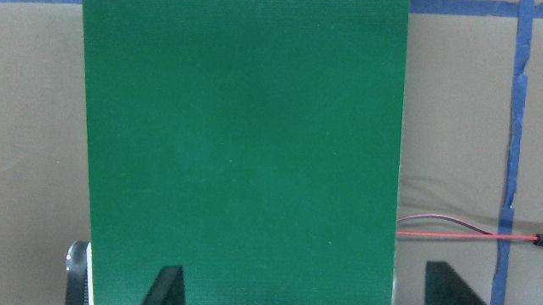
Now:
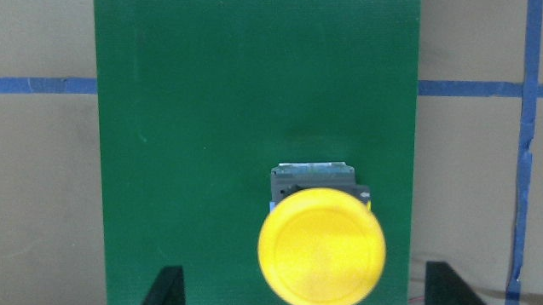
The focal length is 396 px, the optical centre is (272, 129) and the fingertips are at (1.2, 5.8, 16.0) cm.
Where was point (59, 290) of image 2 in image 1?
[42, 208]
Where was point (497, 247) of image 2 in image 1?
[490, 172]
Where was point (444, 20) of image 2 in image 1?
out of view
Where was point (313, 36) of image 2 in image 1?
out of view
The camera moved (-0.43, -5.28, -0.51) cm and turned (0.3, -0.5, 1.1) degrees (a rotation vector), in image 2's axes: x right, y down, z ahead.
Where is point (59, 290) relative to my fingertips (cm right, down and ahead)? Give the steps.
In image 1: (42, 208)
Lens distortion: small
With the camera's turn undone = (42, 208) rotated by (-0.3, 0.5, -1.1) degrees = (48, 214)
Disparity in y = 214 - 290 = -76 px
Pixels from centre = 214 - 129 = 85 px
Depth = (focal length * move down - pixels from centre * move ahead) / disparity = (396 * (-5.28) - 85 * (-0.51)) / (-76) = (-2090.88 - (-43.35)) / (-76) = -2047.53 / (-76) = 26.9 cm
Right of the camera = (x - centre x) * depth / focal length = (59 - 272) * 26.9 / 396 = -14.5 cm
Down from the camera = (y - centre y) * depth / focal length = (290 - 129) * 26.9 / 396 = 10.9 cm
From the fingertips = (right, down, depth) - fingertips = (-14.5, 10.9, 26.9) - (1.2, 5.8, 16.0) = (-15.7, 5.1, 10.9) cm
Is that point where the fingertips would close? no
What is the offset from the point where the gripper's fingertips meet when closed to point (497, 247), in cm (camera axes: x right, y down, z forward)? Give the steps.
In image 1: (490, 172)
Lens distortion: small
With the camera's turn undone = (490, 172) rotated by (-0.3, 0.5, -1.1) degrees = (495, 170)
Disparity in y = 170 - 247 = -77 px
Pixels from centre = 170 - 129 = 41 px
Depth = (focal length * move down - pixels from centre * move ahead) / disparity = (396 * (-5.28) - 41 * (-0.51)) / (-77) = (-2090.88 - (-20.91)) / (-77) = -2069.97 / (-77) = 26.9 cm
Right of the camera = (x - centre x) * depth / focal length = (497 - 272) * 26.9 / 396 = 15.3 cm
Down from the camera = (y - centre y) * depth / focal length = (247 - 129) * 26.9 / 396 = 8.0 cm
From the fingertips = (right, down, depth) - fingertips = (15.3, 8.0, 26.9) - (1.2, 5.8, 16.0) = (14.1, 2.2, 10.9) cm
Is that point where the fingertips would close? no
